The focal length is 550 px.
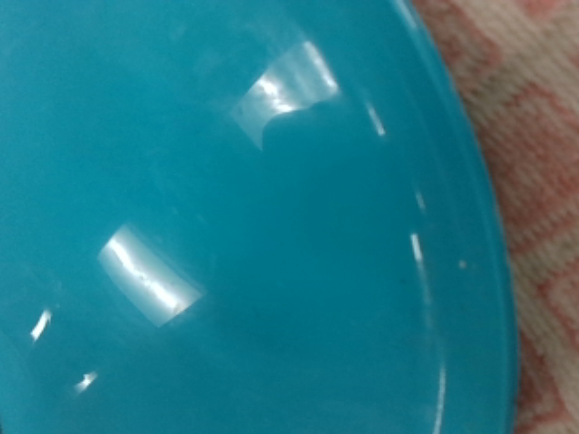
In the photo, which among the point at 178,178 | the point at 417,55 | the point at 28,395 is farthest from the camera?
the point at 28,395

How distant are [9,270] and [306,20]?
0.080 metres

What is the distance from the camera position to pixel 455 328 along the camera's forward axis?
0.075 meters

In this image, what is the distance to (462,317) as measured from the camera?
0.243 ft

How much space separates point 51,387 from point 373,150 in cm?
8.7

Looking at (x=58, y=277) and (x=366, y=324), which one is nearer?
(x=366, y=324)

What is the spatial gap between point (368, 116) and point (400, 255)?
2.0 cm

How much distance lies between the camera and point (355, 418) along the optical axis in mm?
88

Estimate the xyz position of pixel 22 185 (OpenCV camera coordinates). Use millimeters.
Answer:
(-52, -6, 105)

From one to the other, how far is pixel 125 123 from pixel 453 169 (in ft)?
0.177

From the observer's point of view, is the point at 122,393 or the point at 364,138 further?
the point at 122,393

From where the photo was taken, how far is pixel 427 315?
78 mm

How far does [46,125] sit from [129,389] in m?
0.052

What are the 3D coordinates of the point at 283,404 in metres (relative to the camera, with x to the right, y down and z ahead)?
(-0.003, 0.032, 0.093)

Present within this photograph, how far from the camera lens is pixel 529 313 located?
0.074m

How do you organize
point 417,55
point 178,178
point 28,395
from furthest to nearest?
point 28,395 > point 178,178 > point 417,55

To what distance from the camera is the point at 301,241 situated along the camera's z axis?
0.084 m

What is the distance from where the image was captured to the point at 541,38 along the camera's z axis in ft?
0.209

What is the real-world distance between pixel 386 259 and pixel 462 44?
0.030m

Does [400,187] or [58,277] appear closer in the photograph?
[400,187]

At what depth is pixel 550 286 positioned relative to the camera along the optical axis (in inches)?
2.84

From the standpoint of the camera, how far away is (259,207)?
8.5 centimetres

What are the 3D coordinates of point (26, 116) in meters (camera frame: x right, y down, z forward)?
(-0.049, -0.018, 0.101)
